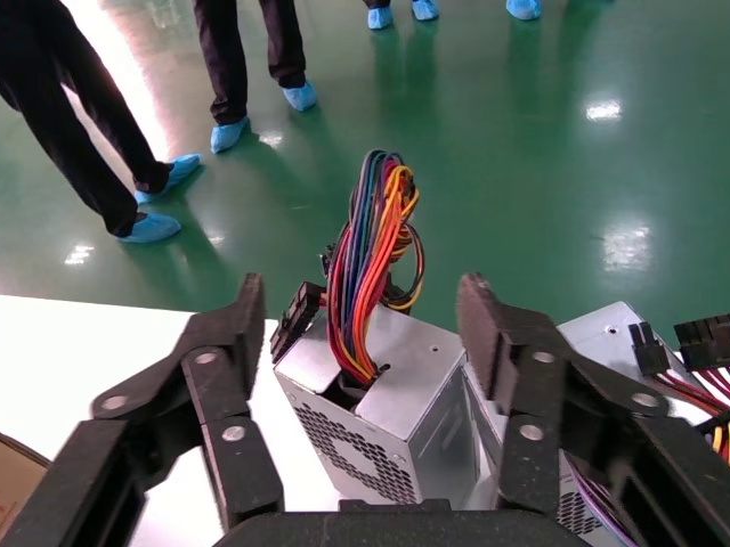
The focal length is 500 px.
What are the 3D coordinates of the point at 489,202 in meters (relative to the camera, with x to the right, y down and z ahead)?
(0.379, -0.218, 1.559)

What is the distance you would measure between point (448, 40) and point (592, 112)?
33.89 inches

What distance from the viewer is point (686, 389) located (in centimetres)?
21.4

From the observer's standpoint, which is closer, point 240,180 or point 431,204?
point 431,204

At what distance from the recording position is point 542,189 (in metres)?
1.55

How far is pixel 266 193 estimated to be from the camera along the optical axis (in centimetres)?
182.2

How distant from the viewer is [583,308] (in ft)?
4.11

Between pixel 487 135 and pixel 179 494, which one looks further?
pixel 487 135

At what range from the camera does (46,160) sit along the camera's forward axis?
242.5 centimetres

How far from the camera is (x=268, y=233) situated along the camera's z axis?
5.497 feet

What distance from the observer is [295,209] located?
1725 mm

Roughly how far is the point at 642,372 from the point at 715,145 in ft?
5.39

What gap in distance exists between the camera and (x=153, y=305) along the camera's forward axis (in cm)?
155.5

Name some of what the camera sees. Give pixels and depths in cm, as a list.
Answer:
- power supply (412, 382): 23.6 cm

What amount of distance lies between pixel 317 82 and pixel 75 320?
2000mm

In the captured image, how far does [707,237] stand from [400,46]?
1.60 metres

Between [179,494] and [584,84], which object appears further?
[584,84]

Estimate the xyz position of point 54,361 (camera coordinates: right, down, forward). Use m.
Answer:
(-0.340, 0.097, 0.516)
